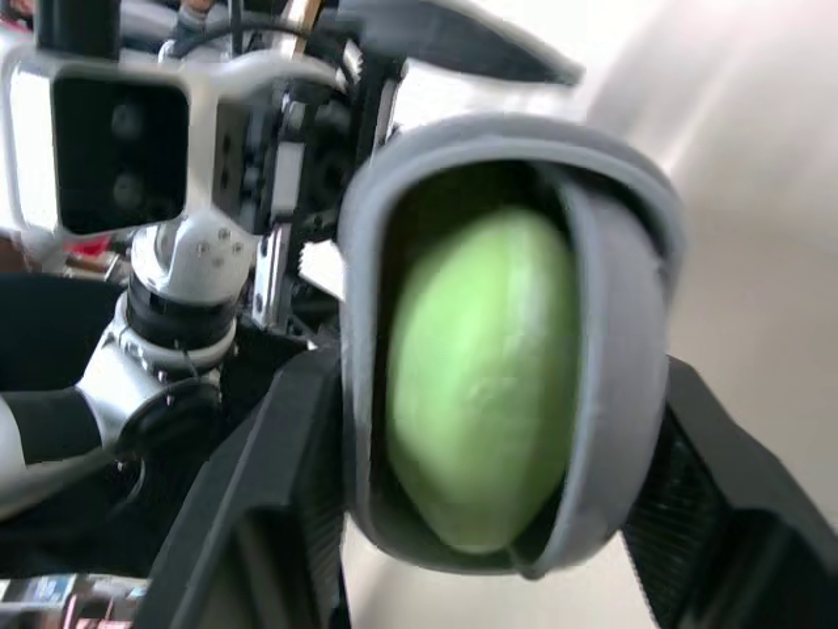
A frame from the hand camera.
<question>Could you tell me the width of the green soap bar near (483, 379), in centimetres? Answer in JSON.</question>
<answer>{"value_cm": 2.3}</answer>
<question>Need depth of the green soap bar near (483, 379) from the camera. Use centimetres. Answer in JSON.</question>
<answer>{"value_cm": 5.7}</answer>
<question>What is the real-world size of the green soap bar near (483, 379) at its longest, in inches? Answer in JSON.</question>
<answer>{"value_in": 1.8}</answer>
